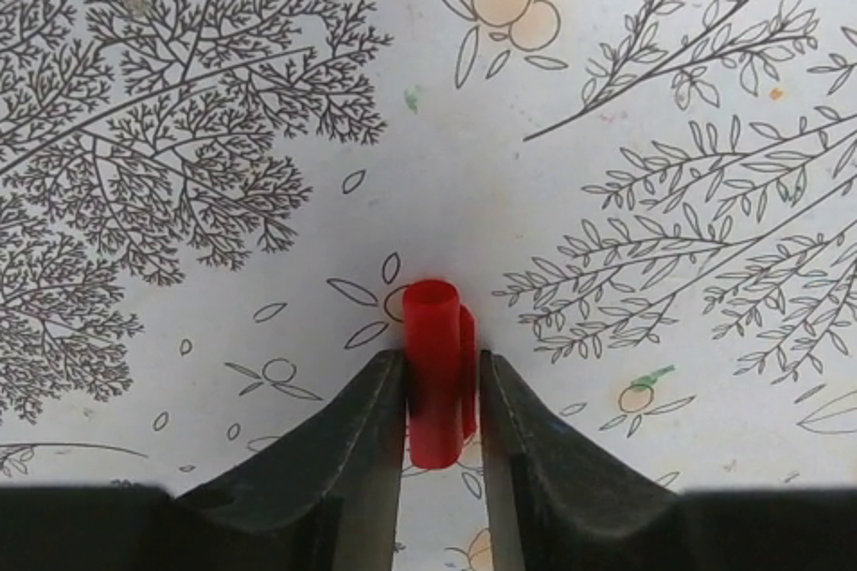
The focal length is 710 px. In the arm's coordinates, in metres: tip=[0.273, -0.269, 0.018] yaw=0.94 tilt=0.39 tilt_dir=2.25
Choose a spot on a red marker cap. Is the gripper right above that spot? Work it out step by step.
Red marker cap: pixel (439, 327)
Spot straight below the gripper: (441, 366)
Offset right in the picture ≈ -0.001 m
Offset up in the picture ≈ 0.014 m
Picture right, in the arm's axes = (cos(yaw), sin(yaw)) = (cos(0.94), sin(0.94)) = (0.590, 0.808)
Picture up, in the arm's axes = (-sin(yaw), cos(yaw)) = (-0.808, 0.590)
Move = offset right × picture right + offset up × picture up = -0.001 × (0.590, 0.808) + 0.014 × (-0.808, 0.590) = (-0.012, 0.007) m
Goal = tip + move = (0.273, -0.269) + (-0.012, 0.007) = (0.261, -0.262) m
Distance to move = √((-0.012)² + 0.007²) = 0.014 m
Lined up (within 0.02 m)? 0.014 < 0.02, so yes
